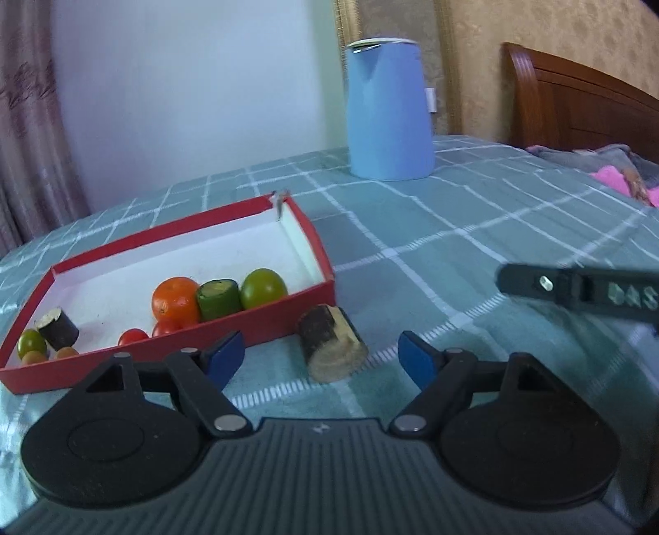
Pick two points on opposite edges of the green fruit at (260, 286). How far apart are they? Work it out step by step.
True size ≈ 3.0 cm
Endpoints: (240, 293), (282, 279)
Size in the image = √((282 - 240)² + (293 - 279)²) = 44 px
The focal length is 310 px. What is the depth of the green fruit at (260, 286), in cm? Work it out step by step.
Depth = focal length × true size / size in the image = 310 × 3.0 / 44 = 21.1 cm
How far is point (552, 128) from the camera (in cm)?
84.2
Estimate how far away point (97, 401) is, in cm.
5.8
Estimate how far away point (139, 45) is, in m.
0.807
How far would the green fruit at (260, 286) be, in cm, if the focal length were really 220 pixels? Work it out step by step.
Depth = focal length × true size / size in the image = 220 × 3.0 / 44 = 15.0 cm
